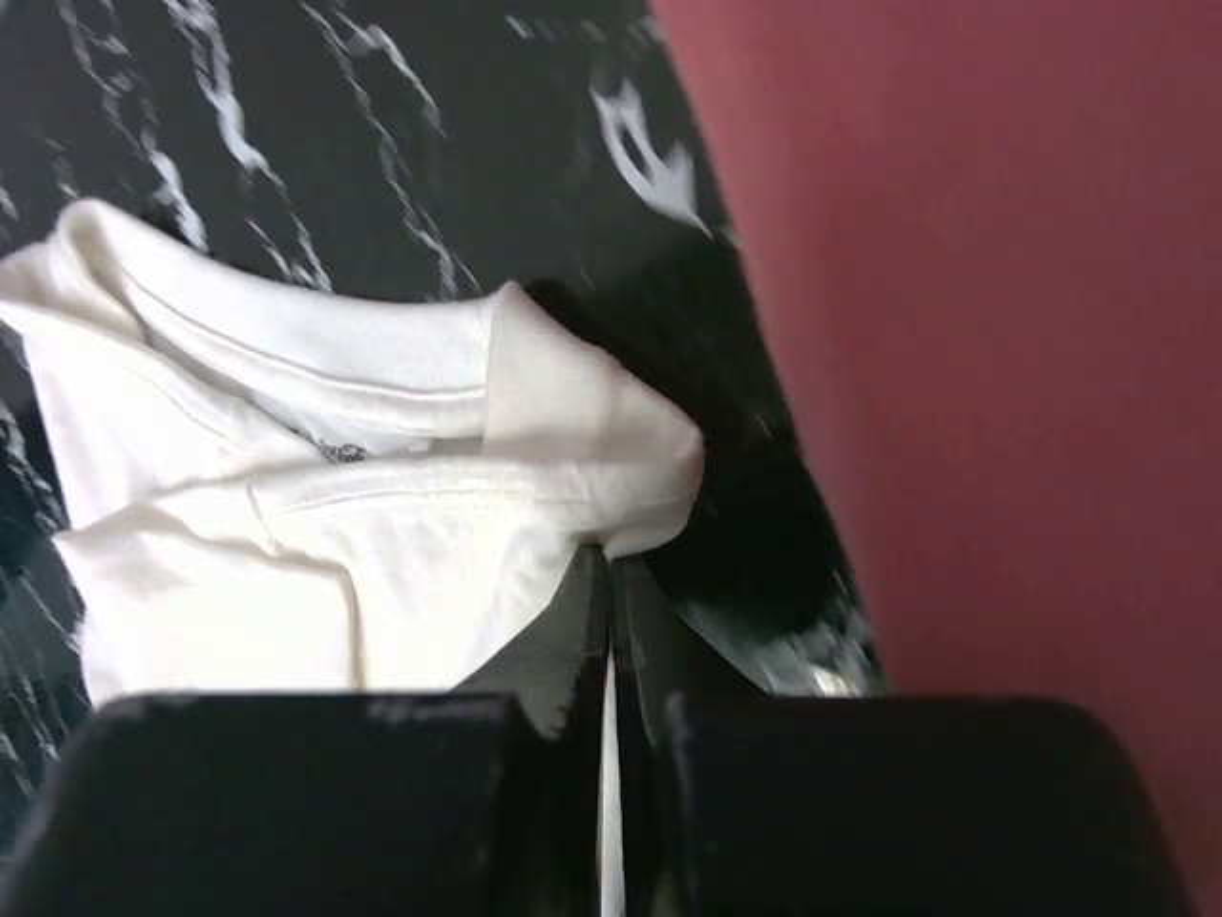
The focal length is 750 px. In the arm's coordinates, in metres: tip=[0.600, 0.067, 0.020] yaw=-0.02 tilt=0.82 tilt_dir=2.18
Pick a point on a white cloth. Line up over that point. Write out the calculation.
White cloth: at (239, 562)
Going straight down, the gripper lands at: (617, 559)
Offset right in the picture ≈ -0.123 m
Offset up in the picture ≈ -0.022 m
Picture right, in the arm's axes = (cos(yaw), sin(yaw)) = (cos(-0.02), sin(-0.02)) = (1.000, -0.020)
Picture up, in the arm's axes = (-sin(yaw), cos(yaw)) = (0.020, 1.000)
Move = offset right · picture right + offset up · picture up = -0.123 · (1.000, -0.020) + (-0.022) · (0.020, 1.000) = (-0.123, -0.020) m
New position = tip + move = (0.600, 0.067) + (-0.123, -0.020) = (0.477, 0.047) m
Distance to move = √((-0.123)² + (-0.020)²) = 0.125 m
Lined up already (within 0.02 m)? 0.125 ≥ 0.02, so no
